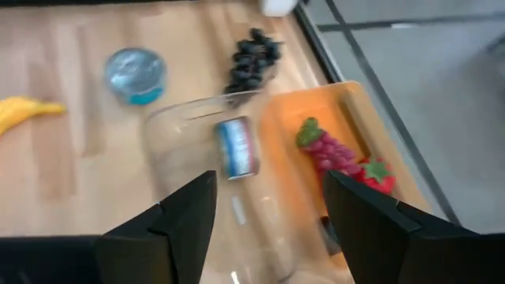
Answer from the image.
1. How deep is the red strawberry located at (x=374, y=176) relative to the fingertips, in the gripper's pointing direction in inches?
9.6 in
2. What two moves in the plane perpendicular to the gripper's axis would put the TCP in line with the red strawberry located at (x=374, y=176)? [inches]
right by 6.8 in, down by 5.1 in
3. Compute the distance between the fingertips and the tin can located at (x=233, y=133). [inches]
8.6 in
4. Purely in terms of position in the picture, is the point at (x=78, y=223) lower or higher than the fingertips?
lower
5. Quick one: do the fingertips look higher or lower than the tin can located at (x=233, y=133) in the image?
lower
